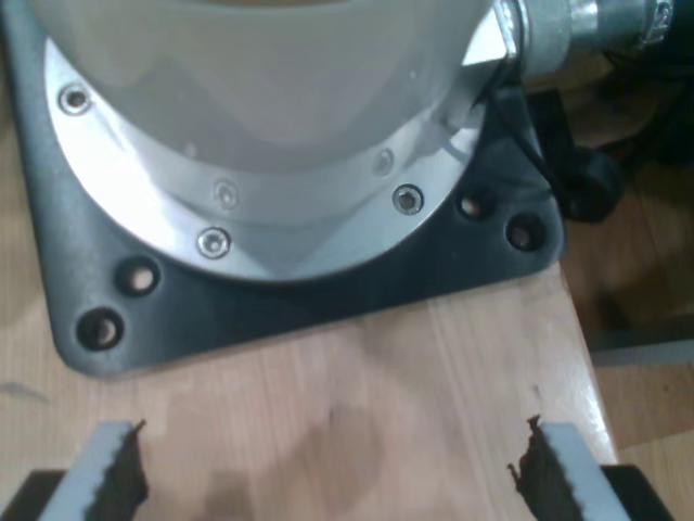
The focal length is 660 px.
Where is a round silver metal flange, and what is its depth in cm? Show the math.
Pixel: (317, 223)
Edges: (60, 147), (440, 204)
Size in pixels = √((440 − 60)² + (204 − 147)²) = 384 px
Physical size ≈ 10.1 cm
Distance = focal length × physical size / size in pixels = 660 × 10.1 / 384 = 17.4 cm
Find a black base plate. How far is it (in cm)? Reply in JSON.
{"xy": [193, 314], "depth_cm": 17.9}
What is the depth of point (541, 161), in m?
0.19
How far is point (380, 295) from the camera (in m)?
0.18
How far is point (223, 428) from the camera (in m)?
0.18
